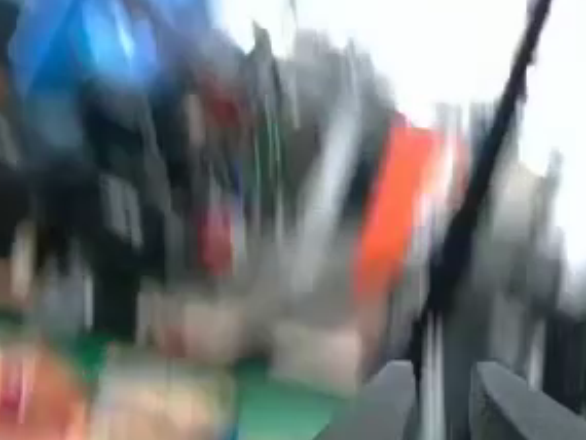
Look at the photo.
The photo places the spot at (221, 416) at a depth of 61 centimeters.
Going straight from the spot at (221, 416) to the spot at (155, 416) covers 7 centimeters.
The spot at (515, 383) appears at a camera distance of 9 centimeters.
